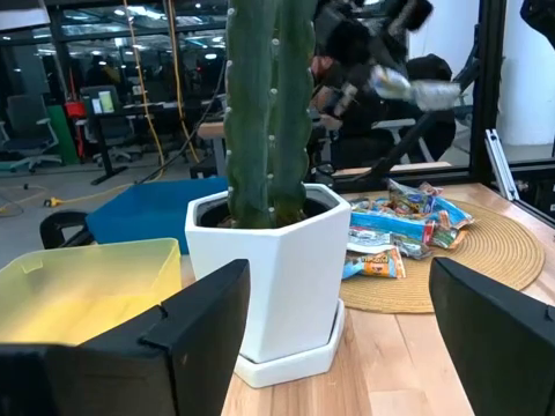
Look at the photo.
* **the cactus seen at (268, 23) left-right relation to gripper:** Left
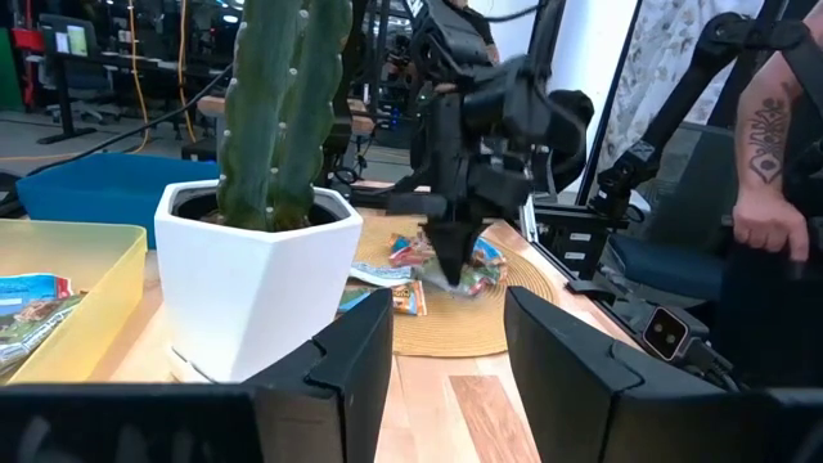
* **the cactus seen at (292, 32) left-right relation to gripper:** Left
